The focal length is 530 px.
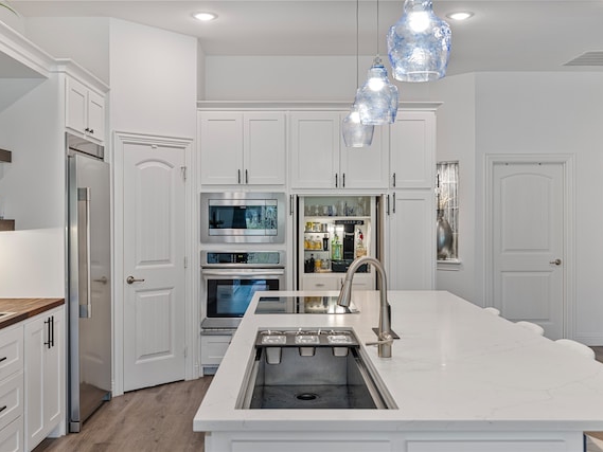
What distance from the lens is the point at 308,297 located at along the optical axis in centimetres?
325

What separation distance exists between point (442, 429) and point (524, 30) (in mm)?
3982

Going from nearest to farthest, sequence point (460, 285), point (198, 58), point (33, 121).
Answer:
1. point (33, 121)
2. point (198, 58)
3. point (460, 285)

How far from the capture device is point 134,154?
4.09m

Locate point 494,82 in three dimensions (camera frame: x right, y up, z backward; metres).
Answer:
(2.00, 1.50, -5.52)

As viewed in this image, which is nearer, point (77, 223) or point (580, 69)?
point (77, 223)

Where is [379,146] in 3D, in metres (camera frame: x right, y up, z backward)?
(0.69, 0.70, -4.65)

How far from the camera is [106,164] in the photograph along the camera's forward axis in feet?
12.7

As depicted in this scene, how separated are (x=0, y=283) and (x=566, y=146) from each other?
5374 mm

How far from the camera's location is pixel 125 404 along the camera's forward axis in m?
3.80

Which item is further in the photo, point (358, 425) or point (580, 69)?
point (580, 69)

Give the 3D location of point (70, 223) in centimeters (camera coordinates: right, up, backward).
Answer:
(-145, 1, -329)

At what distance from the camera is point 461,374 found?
1656mm

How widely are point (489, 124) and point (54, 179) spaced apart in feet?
13.9

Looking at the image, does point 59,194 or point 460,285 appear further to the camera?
point 460,285

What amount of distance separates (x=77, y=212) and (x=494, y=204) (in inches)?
166

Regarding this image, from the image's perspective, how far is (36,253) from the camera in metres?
3.24

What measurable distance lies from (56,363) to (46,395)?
202 millimetres

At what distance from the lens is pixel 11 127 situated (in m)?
3.24

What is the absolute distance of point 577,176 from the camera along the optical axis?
5660mm

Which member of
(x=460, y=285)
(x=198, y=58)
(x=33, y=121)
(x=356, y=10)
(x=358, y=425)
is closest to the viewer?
(x=358, y=425)

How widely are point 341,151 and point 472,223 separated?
178 cm

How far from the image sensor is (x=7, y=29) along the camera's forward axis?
2666 mm
